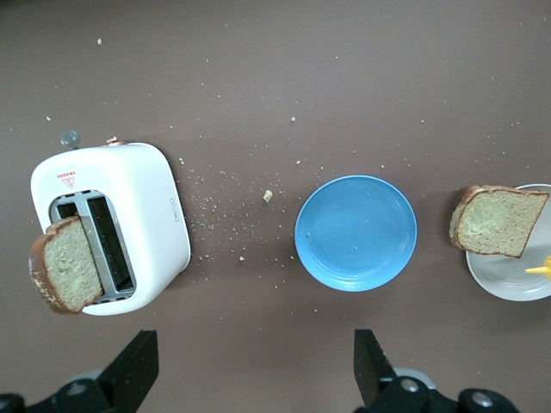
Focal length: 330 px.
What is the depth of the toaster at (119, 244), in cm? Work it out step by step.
Physical size ≈ 21.3 cm
Edges: (91, 148), (138, 308)
Apparent size = √((138 - 91)² + (308 - 148)²) = 167 px
Distance = focal length · physical size / apparent size = 330 · 21.3 / 167 = 42.1 cm
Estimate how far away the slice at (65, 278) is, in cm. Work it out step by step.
Physical size ≈ 10.4 cm
Edges: (49, 227), (77, 312)
Apparent size = √((77 - 49)² + (312 - 227)²) = 89 px
Distance = focal length · physical size / apparent size = 330 · 10.4 / 89 = 38.6 cm
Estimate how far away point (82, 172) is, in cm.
40.2
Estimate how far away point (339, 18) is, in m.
0.496
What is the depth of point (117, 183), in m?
0.408
